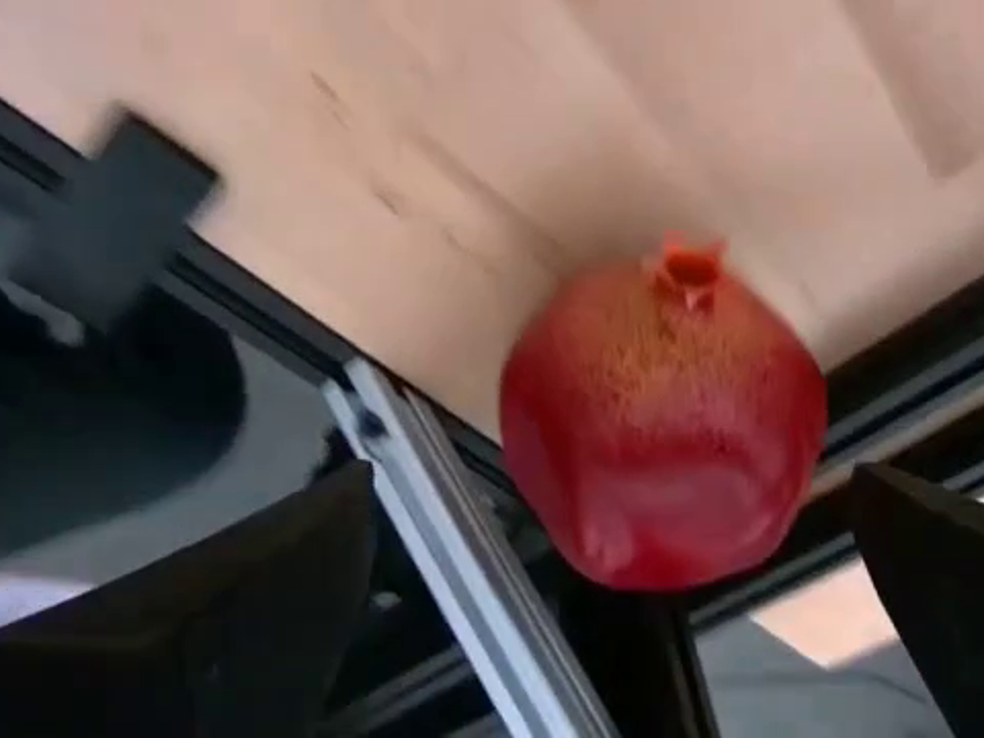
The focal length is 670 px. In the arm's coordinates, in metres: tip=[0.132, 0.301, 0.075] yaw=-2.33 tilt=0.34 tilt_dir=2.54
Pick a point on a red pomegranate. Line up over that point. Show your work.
Red pomegranate: pixel (667, 419)
Going straight down, the gripper lands at: (584, 242)
Gap right in the image ≈ 0.015 m
Gap up in the image ≈ -0.017 m
Image right, in the arm's axes = (cos(yaw), sin(yaw)) = (cos(-2.33), sin(-2.33)) = (-0.688, -0.725)
Image up, in the arm's axes = (-sin(yaw), cos(yaw)) = (0.725, -0.688)
Move = gap right · image right + gap up · image up = 0.015 · (-0.688, -0.725) + (-0.017) · (0.725, -0.688) = (-0.023, 0.001) m
Goal = tip + move = (0.132, 0.301) + (-0.023, 0.001) = (0.109, 0.302) m
Length of the move = √((-0.023)² + 0.001²) = 0.023 m
Already lined up (within 0.02 m)? 0.023 ≥ 0.02, so no
